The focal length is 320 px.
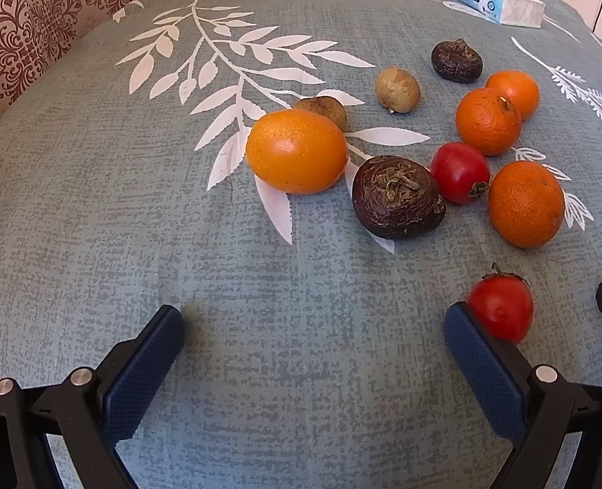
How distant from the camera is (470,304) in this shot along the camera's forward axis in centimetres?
10.0

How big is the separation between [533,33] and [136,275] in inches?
17.66

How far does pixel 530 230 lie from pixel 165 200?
0.164 meters

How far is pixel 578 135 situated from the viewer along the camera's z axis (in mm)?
163

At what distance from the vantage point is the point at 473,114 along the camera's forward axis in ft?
0.458

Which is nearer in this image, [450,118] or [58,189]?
[58,189]

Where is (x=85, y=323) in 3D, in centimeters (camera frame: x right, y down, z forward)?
(-9.0, 3.5, 11.1)

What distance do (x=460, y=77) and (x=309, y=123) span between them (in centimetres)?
14.0

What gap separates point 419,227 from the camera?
0.397ft

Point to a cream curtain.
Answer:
[19,22]

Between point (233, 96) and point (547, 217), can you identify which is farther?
point (233, 96)

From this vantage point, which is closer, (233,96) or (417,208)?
(417,208)

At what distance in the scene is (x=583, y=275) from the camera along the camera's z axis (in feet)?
0.370

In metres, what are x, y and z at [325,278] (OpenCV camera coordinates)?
(0.009, 0.013, 0.123)

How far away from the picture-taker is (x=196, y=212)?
14.0cm

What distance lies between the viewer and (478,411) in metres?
0.091

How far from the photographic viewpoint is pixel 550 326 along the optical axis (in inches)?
4.03

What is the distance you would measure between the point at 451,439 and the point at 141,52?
325mm
